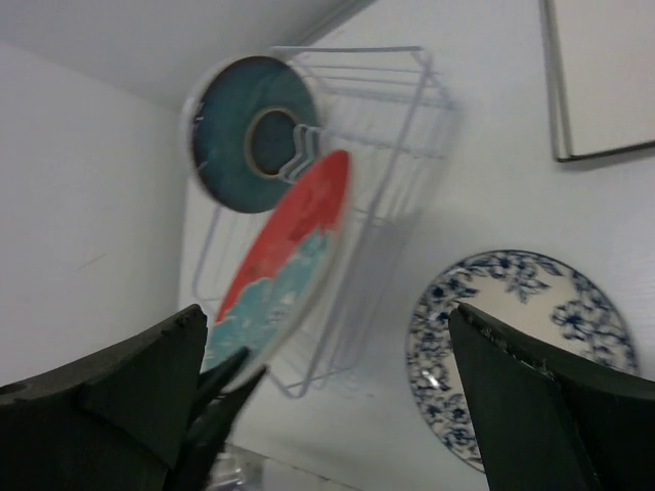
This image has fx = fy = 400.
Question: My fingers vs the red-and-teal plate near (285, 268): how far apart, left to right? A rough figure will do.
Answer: Left 4cm

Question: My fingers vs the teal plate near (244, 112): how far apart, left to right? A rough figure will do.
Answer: Left 10cm

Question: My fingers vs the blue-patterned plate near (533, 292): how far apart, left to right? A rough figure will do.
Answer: Right 20cm

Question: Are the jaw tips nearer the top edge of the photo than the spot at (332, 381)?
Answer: Yes

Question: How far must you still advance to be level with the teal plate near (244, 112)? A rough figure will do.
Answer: ~38cm

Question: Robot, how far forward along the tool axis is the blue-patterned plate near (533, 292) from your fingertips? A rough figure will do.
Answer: ~14cm

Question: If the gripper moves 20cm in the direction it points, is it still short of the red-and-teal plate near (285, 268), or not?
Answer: No

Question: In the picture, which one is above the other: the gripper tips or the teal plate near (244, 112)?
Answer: The teal plate near (244, 112)

